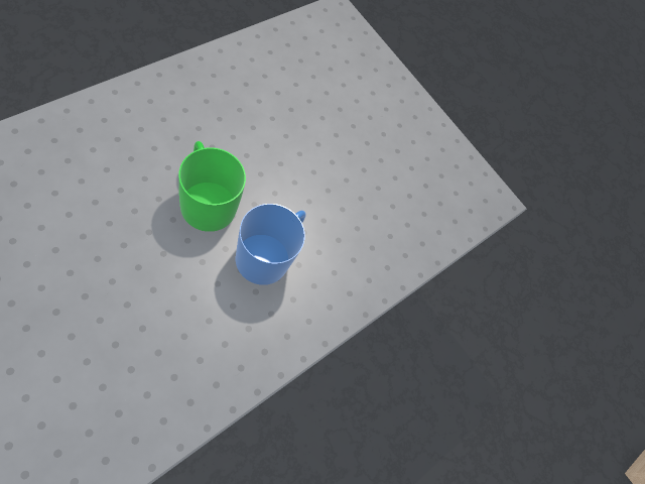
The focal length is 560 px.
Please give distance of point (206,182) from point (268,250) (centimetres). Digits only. 15.0
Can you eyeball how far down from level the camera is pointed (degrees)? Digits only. 62
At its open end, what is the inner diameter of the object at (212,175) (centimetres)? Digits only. 8.9
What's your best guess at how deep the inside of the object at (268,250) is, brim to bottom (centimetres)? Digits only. 9.5
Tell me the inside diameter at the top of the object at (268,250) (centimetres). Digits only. 8.9
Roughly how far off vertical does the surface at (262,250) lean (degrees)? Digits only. 90
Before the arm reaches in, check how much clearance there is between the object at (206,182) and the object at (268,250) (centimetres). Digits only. 2.8
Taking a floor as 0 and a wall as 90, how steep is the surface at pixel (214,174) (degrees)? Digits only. 87
